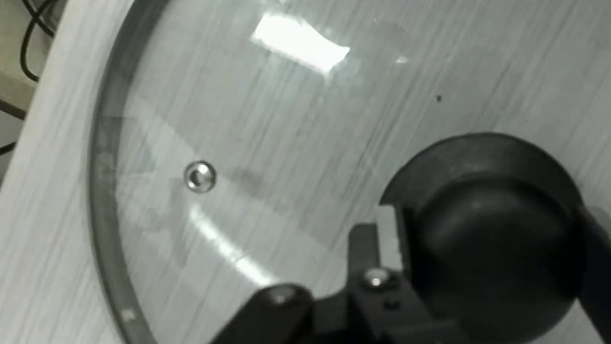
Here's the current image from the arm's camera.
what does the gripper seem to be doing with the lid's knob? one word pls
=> Grasping
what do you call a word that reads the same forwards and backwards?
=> A palindrome
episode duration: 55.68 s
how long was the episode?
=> 55.68 s
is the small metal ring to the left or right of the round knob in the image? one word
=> Left
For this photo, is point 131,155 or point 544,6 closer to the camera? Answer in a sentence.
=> Point 544,6 sits closer.
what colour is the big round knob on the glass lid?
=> The knob is black.
